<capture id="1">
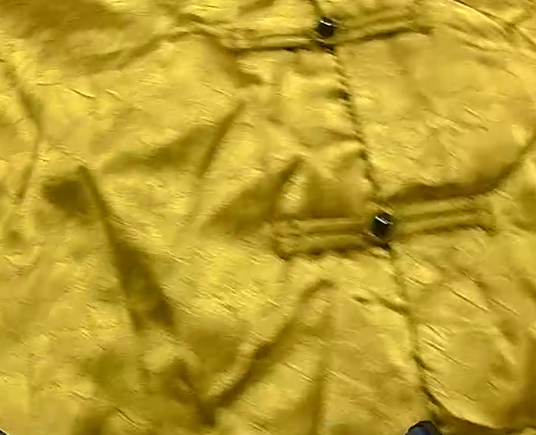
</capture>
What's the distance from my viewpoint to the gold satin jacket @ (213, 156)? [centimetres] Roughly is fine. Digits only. 21
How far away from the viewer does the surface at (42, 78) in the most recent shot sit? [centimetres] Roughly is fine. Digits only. 23
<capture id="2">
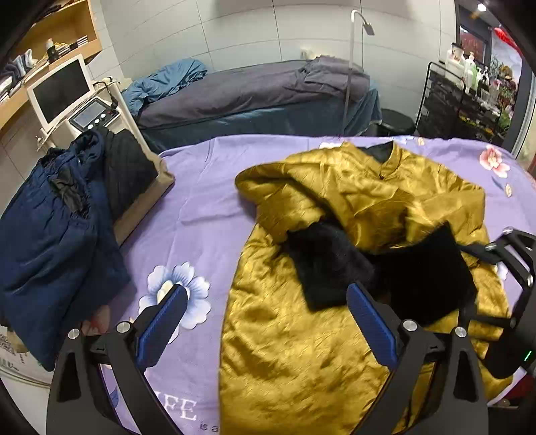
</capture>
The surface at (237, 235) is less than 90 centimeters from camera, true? yes
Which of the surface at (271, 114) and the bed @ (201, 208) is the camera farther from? surface at (271, 114)
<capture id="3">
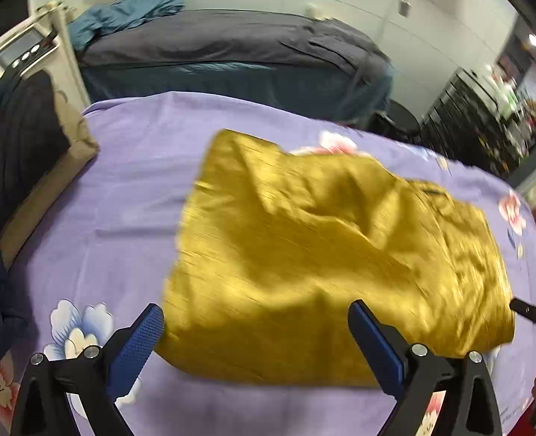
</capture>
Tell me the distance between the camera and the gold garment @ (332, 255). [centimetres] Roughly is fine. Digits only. 18
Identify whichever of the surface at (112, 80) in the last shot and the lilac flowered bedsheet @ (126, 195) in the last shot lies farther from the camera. surface at (112, 80) in the last shot
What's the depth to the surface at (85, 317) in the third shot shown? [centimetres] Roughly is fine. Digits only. 18
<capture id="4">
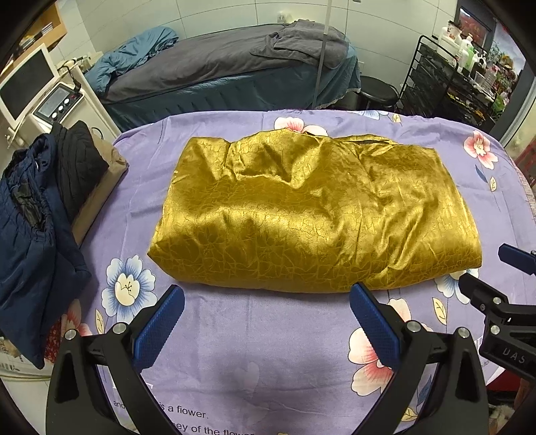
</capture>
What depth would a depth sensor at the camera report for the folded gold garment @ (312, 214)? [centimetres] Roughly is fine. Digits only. 24
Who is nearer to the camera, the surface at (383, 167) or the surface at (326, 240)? surface at (326, 240)
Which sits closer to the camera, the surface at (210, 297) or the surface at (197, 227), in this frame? surface at (197, 227)
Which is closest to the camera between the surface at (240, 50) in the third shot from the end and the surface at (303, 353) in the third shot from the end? surface at (303, 353) in the third shot from the end
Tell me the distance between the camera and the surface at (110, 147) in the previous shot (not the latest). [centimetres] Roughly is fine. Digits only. 30
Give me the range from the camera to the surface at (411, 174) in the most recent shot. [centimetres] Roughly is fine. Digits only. 28
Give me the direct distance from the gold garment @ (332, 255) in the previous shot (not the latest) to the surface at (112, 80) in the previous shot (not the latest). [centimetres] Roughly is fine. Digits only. 130
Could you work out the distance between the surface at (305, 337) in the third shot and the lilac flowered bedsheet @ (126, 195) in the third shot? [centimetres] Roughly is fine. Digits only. 27
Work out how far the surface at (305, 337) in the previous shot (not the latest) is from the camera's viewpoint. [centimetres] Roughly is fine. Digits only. 14
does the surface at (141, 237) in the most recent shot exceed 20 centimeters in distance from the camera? yes
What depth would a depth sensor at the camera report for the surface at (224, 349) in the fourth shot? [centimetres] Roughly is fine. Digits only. 26
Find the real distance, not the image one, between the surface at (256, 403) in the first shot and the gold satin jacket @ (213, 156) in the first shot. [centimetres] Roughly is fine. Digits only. 11
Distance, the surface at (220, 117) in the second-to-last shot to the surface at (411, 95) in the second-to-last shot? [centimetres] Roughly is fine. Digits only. 147
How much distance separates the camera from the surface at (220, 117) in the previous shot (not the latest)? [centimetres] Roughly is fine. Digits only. 37
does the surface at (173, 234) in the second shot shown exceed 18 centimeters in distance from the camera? yes
